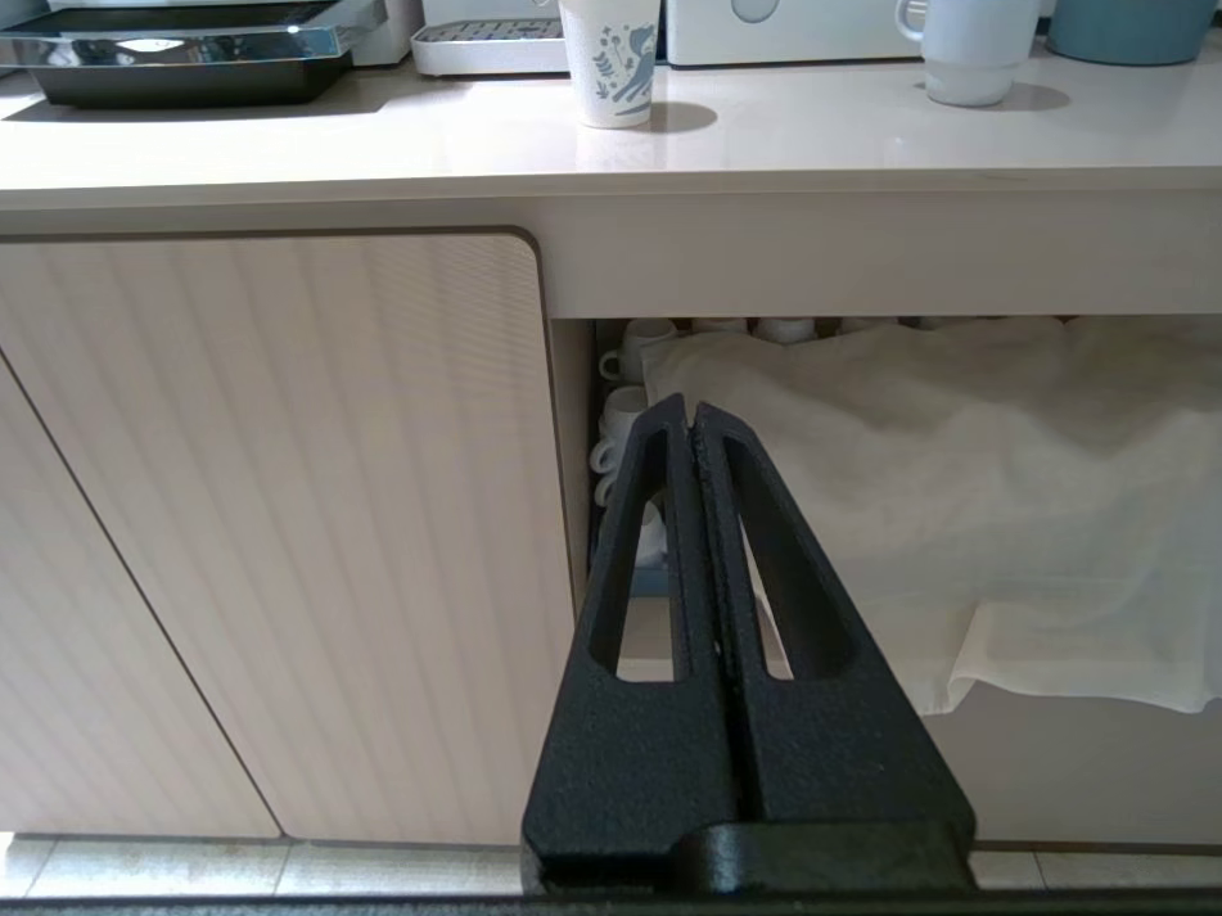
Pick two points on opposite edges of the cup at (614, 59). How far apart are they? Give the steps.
Physical size ≈ 5.9 cm
Opposite edges: (568, 59), (654, 59)
Size in pixels = 654 - 568 = 86 px
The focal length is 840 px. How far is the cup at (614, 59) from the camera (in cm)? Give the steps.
Depth = focal length × physical size / size in pixels = 840 × 5.9 / 86 = 57.6 cm
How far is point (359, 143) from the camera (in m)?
0.590
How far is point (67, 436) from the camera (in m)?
0.671
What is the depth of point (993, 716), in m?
0.861
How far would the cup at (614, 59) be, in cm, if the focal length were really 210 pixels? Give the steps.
Depth = focal length × physical size / size in pixels = 210 × 5.9 / 86 = 14.4 cm
